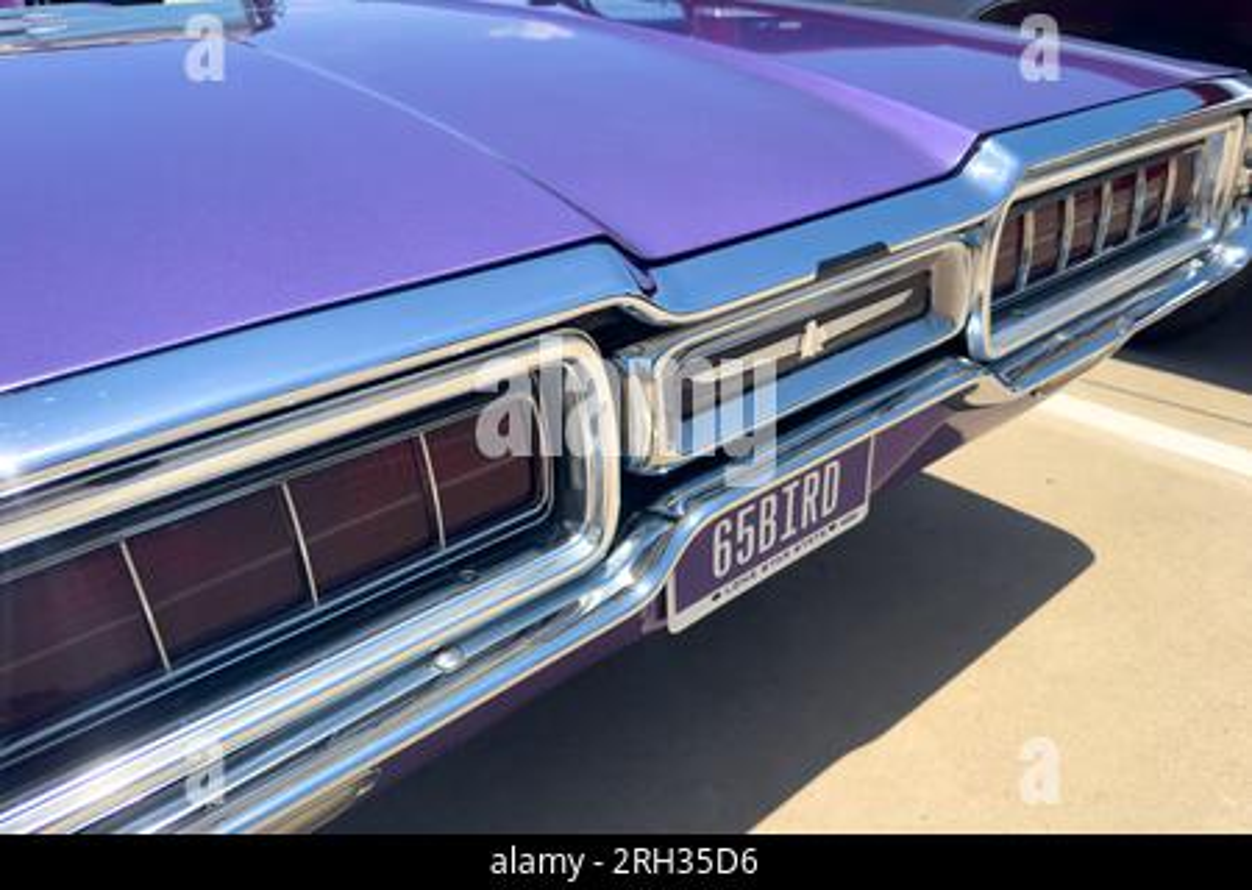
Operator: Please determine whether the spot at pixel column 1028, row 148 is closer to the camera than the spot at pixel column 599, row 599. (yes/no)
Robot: no
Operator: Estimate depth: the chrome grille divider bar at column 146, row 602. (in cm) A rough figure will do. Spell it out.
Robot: one hundred thirty-one centimetres
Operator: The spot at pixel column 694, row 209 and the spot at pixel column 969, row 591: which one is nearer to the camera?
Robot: the spot at pixel column 694, row 209
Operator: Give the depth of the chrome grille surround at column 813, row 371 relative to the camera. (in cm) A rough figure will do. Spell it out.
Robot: one hundred sixty-nine centimetres
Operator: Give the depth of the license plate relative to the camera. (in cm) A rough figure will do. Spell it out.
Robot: one hundred sixty-eight centimetres
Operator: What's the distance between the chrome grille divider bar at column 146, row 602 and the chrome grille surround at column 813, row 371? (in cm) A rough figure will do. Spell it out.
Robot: seventy-six centimetres
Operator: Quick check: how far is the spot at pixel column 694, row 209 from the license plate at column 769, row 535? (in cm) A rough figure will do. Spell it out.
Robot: thirty-seven centimetres
